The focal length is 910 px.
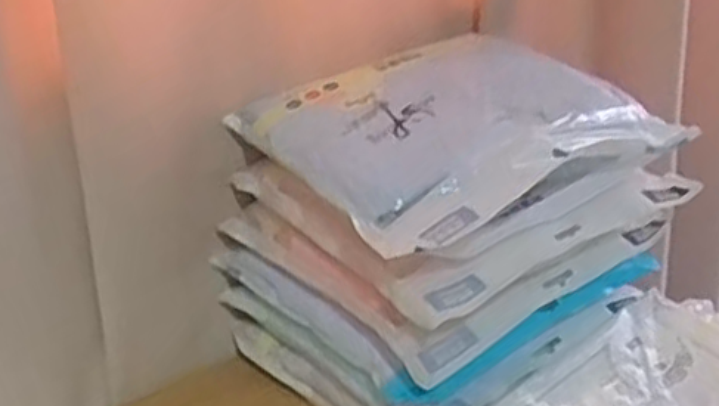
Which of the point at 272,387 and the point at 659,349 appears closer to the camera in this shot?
the point at 659,349

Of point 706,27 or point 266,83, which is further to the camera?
point 706,27

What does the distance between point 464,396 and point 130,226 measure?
29.4cm

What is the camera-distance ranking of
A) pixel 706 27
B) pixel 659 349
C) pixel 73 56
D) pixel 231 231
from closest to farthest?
pixel 73 56 < pixel 659 349 < pixel 231 231 < pixel 706 27

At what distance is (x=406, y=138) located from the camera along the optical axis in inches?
25.42

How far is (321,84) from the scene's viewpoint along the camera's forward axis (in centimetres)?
72.9

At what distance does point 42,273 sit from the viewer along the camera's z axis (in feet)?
2.257

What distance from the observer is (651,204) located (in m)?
0.707

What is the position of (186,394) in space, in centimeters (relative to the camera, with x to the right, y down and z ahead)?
(-15.1, 16.8, 80.2)

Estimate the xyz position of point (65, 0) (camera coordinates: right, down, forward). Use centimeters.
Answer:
(-19.6, -13.5, 61.7)

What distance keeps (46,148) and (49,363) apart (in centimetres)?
18.4

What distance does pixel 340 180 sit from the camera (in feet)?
2.076

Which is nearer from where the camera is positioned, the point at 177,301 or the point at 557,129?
the point at 557,129

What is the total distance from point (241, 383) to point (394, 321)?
0.231 m

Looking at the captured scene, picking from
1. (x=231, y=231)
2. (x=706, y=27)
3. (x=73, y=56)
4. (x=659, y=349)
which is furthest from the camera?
(x=706, y=27)

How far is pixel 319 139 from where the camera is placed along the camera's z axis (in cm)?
67.0

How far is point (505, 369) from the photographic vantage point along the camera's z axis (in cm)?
70.9

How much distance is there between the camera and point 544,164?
0.596 m

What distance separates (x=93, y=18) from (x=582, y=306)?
0.436m

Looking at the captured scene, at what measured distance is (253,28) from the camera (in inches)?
28.70

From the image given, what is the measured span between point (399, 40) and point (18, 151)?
0.352 meters

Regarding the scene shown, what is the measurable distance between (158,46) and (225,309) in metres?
0.263

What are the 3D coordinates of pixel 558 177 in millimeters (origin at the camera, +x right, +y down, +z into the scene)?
(150, -19, 678)
